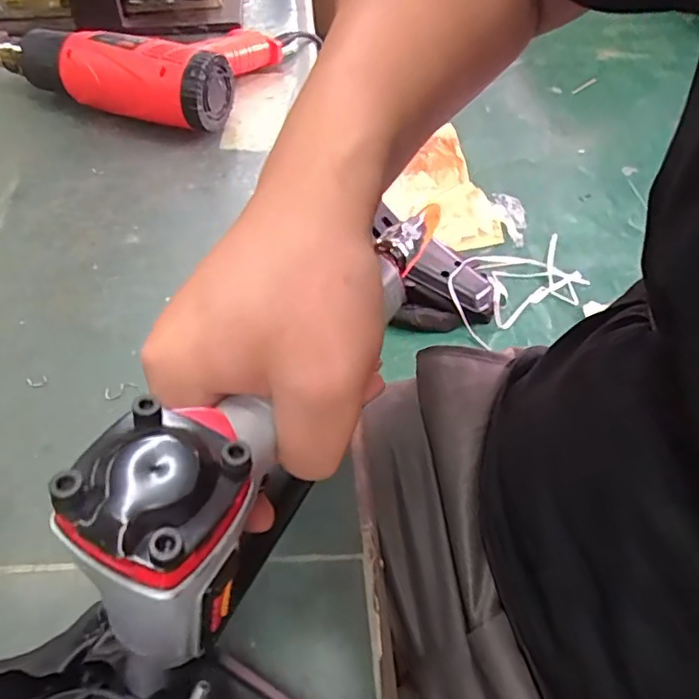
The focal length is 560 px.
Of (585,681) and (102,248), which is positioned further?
(102,248)

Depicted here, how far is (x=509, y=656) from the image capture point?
341mm

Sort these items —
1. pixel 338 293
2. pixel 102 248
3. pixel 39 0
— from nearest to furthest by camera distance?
pixel 338 293 < pixel 102 248 < pixel 39 0

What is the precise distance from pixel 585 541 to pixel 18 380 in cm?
35.2

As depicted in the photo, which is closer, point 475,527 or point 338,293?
point 338,293

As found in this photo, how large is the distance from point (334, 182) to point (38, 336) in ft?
0.931

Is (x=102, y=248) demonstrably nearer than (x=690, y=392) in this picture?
No

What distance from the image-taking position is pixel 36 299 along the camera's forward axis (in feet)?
1.309

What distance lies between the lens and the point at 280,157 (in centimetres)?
21.1

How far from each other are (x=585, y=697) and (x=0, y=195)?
0.548 m

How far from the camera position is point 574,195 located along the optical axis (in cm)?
166.2

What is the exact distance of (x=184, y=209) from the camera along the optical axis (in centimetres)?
46.8

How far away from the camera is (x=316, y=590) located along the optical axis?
0.297 metres

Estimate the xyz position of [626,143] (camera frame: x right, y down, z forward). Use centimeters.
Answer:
(84.6, -63.7, 178.8)

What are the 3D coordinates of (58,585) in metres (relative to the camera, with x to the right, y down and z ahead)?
(-0.151, 0.121, 0.286)

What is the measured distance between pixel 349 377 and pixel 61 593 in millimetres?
214

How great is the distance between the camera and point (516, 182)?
1702 mm

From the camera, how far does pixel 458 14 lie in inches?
10.11

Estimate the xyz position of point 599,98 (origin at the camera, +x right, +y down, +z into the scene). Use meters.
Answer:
(0.852, -0.867, 1.979)

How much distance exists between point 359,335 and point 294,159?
2.90 inches

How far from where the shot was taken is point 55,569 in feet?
0.957

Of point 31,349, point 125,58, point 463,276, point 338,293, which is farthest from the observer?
point 463,276

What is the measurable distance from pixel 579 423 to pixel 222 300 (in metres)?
0.233
